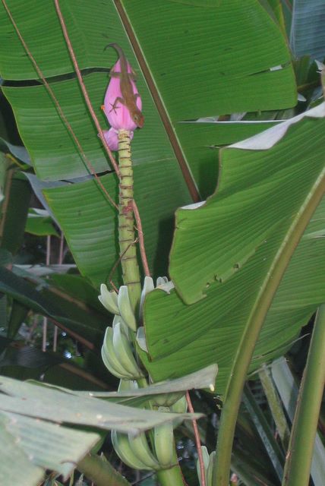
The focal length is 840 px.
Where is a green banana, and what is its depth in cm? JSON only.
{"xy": [125, 352], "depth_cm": 107.5}
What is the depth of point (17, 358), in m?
1.539
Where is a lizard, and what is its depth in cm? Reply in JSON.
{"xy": [127, 88], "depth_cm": 106.0}
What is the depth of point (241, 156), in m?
0.950
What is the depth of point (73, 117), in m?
1.272
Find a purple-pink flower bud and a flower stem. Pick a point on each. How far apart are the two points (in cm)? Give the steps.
Purple-pink flower bud: at (118, 102), depth ~ 106.5 cm
Flower stem: at (127, 219), depth ~ 103.6 cm
Offset in the image plane ~ 14.9 cm
Depth offset = 106.5 - 103.6 = 2.9 cm
Straight-line distance = sqrt(offset in the image plane**2 + depth offset**2) = sqrt(14.9**2 + 2.9**2) = 15.2 cm
